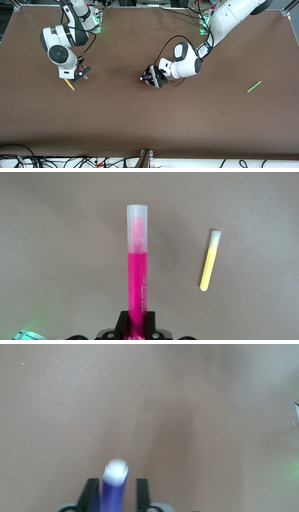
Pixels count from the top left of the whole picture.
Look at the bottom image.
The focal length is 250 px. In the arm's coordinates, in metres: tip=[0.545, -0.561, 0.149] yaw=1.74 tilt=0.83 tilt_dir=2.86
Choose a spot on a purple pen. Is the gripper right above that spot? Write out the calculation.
Purple pen: at (113, 505)
Spot straight below the gripper: (108, 499)
Error right in the picture: about 0.003 m
Error up in the picture: about -0.004 m
Picture right, in the arm's axes = (cos(yaw), sin(yaw)) = (cos(1.74), sin(1.74)) = (-0.168, 0.986)
Picture up, in the arm's axes = (-sin(yaw), cos(yaw)) = (-0.986, -0.168)
Move = error right * picture right + error up * picture up = 0.003 * (-0.168, 0.986) + (-0.004) * (-0.986, -0.168) = (0.003, 0.004) m
New position = tip + move = (0.545, -0.561) + (0.003, 0.004) = (0.548, -0.557) m
Distance to move = sqrt(0.003^2 + 0.004^2) = 0.005 m
Lined up (within 0.02 m)? 0.005 < 0.02, so yes
